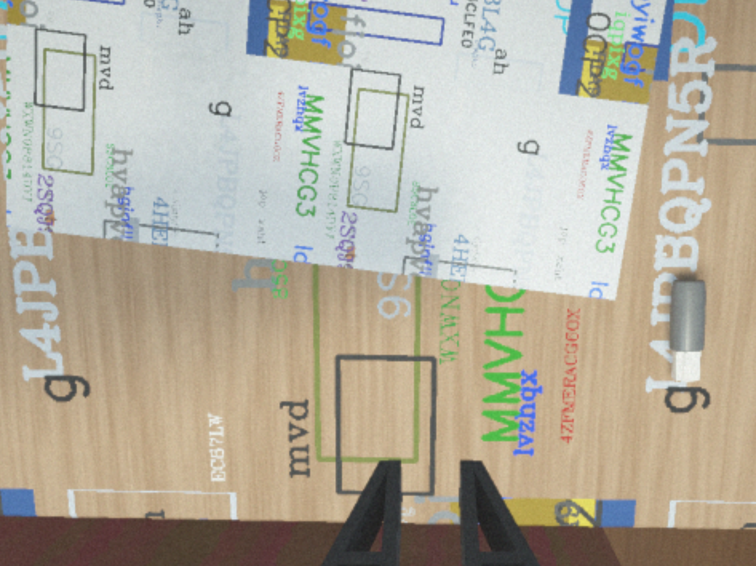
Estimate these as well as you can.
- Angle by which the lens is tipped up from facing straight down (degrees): 8 deg
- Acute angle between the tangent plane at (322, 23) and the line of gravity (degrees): 90 deg
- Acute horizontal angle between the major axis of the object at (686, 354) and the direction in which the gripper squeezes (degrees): 88 deg
